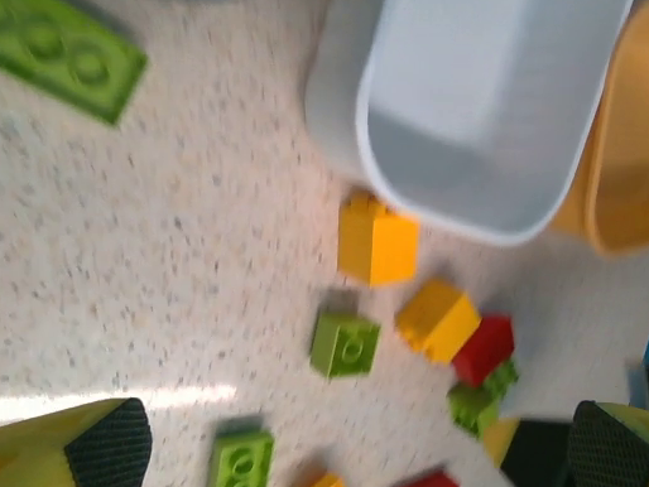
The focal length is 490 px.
**The long green brick near (43, 49) and pixel (303, 358): which is further from the camera?**
Pixel (303, 358).

**how far between the yellow brick near (378, 240) and the long green brick near (43, 49)**
162mm.

**Give the depth of pixel (414, 304) relative to the camera.**
317mm.

**How far does the yellow brick near (378, 240) lie from the point of view of this shot?**
254mm.

**Compared with pixel (625, 93), is pixel (269, 445) closer to the camera?**
Yep.

**I want the one farther from the camera, pixel (260, 263) or pixel (481, 298).**
Pixel (481, 298).

**How far apart are pixel (414, 304) and pixel (193, 106) in real space, point to point?**
181mm.

**How far would I have to move to get from pixel (303, 358) to pixel (481, 298) in a straight line?**
154mm.

